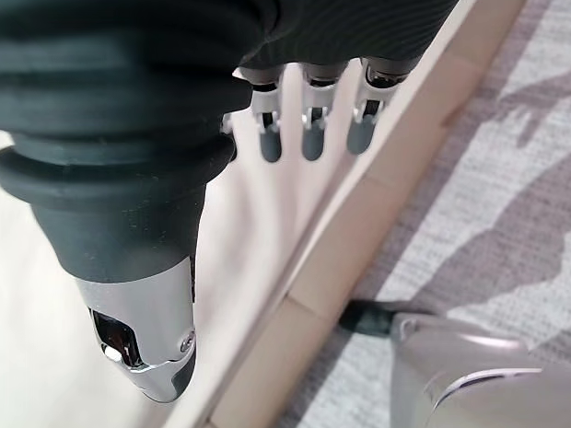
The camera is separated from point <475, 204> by 562 millimeters.
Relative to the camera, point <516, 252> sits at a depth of 525 millimeters.
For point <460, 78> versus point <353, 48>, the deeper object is point <460, 78>.
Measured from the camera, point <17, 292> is 276 millimeters away.
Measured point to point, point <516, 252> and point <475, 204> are 104 millimeters apart.
